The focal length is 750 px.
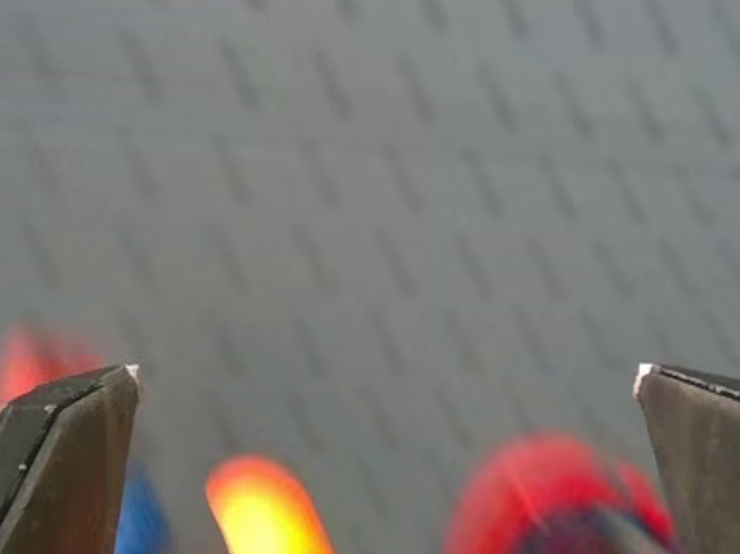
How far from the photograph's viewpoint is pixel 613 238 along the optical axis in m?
0.257

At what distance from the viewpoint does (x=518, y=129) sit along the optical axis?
24.6 centimetres

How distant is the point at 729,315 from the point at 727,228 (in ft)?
0.102

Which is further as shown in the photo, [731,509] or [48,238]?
[48,238]

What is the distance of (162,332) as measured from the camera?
21.7 cm

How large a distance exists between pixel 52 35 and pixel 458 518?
0.625 ft

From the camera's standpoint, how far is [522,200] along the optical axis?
0.811 feet

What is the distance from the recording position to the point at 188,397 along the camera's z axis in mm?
218

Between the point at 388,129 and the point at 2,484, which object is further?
the point at 388,129

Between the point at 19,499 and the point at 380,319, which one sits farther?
the point at 380,319

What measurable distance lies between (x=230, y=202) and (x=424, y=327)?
0.071m

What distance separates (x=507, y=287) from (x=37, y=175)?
0.482 feet

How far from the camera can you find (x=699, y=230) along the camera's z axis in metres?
0.268

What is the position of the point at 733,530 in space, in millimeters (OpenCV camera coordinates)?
(41, 29, 85)

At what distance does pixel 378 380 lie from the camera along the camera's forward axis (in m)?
0.233

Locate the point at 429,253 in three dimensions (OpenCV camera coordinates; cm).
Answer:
(1.9, -0.7, 23.8)

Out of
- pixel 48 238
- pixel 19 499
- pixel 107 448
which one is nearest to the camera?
pixel 19 499

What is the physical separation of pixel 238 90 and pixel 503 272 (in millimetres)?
101

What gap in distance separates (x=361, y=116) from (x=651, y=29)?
10.5cm

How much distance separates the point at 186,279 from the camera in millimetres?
220

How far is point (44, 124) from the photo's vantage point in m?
0.209

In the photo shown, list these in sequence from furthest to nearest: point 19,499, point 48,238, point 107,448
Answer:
1. point 48,238
2. point 107,448
3. point 19,499

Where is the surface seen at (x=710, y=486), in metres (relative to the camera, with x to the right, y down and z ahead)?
(0.041, 0.025, 0.090)
